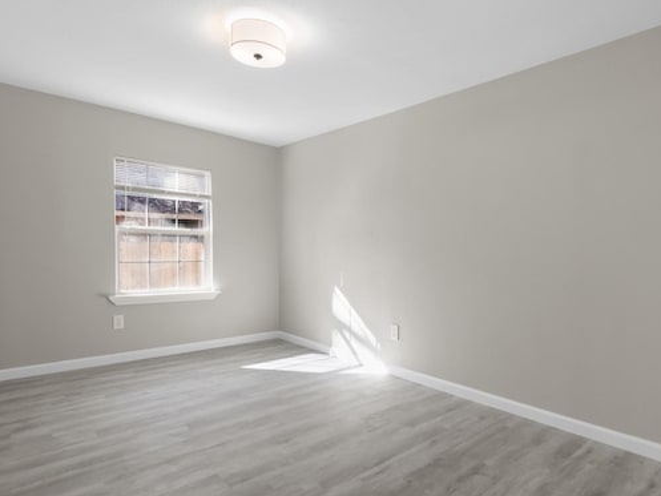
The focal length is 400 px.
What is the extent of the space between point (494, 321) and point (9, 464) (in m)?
3.13

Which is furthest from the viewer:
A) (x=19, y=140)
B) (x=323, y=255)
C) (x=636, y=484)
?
(x=323, y=255)

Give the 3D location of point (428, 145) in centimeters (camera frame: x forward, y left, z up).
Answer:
(350, -88, 90)

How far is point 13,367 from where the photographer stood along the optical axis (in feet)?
12.1

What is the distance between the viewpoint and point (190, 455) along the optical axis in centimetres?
232

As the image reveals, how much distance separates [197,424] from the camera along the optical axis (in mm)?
2723

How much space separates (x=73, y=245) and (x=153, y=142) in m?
1.30

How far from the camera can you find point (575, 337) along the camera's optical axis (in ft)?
8.27

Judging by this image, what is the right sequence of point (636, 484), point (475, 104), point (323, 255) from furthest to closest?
point (323, 255)
point (475, 104)
point (636, 484)

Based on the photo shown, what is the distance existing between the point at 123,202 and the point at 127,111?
920 mm

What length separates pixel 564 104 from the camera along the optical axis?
8.66 feet

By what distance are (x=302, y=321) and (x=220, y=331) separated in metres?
0.99

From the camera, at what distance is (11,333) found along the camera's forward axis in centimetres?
368

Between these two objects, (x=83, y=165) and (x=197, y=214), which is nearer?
(x=83, y=165)

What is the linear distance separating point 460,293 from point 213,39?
2.57m

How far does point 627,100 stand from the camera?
234 cm

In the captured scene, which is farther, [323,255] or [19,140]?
[323,255]

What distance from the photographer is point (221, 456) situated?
7.53 ft

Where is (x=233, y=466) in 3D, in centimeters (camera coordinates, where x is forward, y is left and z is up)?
(219, 52, -119)

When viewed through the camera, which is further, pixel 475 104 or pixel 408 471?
pixel 475 104

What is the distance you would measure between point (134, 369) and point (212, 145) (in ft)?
8.45

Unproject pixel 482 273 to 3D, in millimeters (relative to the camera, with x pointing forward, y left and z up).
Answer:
(3064, -1200, -201)

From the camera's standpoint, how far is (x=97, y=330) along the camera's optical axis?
4087mm
